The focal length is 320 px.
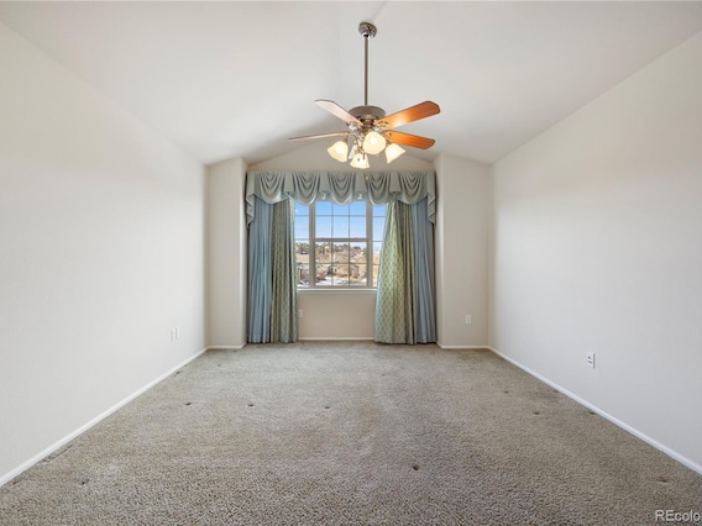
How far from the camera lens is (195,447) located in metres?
1.87

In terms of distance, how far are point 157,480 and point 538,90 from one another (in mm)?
3524

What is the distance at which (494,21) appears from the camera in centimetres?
193

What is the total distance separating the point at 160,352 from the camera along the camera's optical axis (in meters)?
2.91

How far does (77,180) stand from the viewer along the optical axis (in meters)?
1.98

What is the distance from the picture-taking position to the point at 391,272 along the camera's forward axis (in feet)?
14.0

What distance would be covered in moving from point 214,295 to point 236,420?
208 cm

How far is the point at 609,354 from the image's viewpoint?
232cm

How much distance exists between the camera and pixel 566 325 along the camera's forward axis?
9.02 ft

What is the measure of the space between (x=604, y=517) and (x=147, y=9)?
3.30 m

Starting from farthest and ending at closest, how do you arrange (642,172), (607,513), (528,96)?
(528,96)
(642,172)
(607,513)

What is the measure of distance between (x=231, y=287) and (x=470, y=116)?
3244 millimetres

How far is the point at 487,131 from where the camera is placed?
326cm

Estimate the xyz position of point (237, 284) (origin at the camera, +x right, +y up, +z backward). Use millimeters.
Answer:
(-1424, -272, -3942)

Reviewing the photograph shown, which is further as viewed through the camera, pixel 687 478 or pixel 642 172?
pixel 642 172

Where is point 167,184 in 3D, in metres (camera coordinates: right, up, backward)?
(-1.79, 0.76, -3.04)

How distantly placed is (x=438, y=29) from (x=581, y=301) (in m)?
2.25

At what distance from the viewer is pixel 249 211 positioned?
4121 mm

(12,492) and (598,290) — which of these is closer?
(12,492)

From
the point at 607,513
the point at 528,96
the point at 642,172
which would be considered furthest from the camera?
the point at 528,96

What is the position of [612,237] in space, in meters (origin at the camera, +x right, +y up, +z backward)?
(1.81, 0.18, -2.29)

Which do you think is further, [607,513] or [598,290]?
[598,290]

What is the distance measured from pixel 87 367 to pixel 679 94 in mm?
3970
